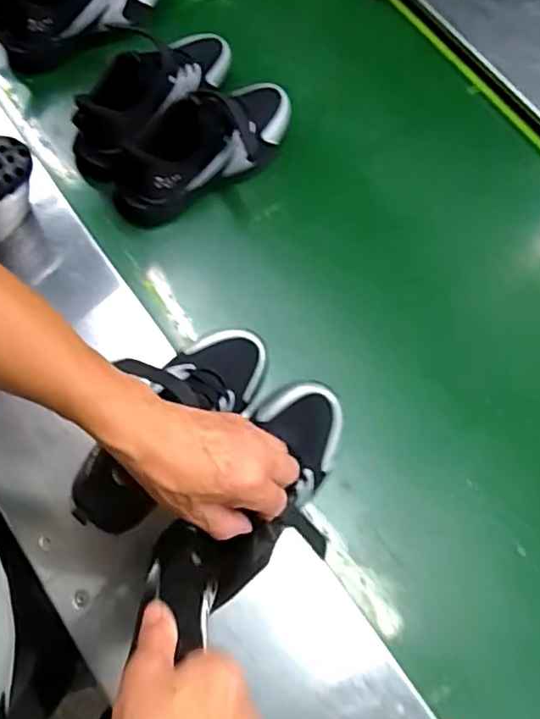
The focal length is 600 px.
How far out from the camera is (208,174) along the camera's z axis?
2.228ft

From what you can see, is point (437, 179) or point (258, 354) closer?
point (258, 354)

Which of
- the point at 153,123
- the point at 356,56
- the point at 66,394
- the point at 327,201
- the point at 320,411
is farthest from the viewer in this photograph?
the point at 356,56

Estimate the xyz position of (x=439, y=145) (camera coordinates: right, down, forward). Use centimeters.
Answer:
(20.7, -27.6, 78.6)

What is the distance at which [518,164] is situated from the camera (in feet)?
2.65

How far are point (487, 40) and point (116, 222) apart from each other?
55.4 cm

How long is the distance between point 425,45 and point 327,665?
2.566ft

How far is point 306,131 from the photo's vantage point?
2.542 feet

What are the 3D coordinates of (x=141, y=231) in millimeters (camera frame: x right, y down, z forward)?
(-159, -158, 704)

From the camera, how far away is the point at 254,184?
745mm

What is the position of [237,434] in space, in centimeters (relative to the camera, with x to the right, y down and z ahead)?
(-2.6, 5.1, 42.9)

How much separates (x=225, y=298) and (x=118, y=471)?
284mm

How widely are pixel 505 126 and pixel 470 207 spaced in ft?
0.47

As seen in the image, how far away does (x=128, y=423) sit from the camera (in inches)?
15.26

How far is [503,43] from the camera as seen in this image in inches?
32.72

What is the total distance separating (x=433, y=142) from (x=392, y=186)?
0.283 ft

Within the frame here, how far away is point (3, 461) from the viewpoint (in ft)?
2.01

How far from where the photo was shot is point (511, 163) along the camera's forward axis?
80.4cm

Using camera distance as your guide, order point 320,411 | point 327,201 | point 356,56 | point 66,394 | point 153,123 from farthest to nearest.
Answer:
point 356,56 > point 327,201 > point 153,123 > point 320,411 > point 66,394

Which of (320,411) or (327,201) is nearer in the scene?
(320,411)

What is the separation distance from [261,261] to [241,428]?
1.180 ft

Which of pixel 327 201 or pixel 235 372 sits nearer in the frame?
pixel 235 372

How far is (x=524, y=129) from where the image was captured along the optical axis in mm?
829
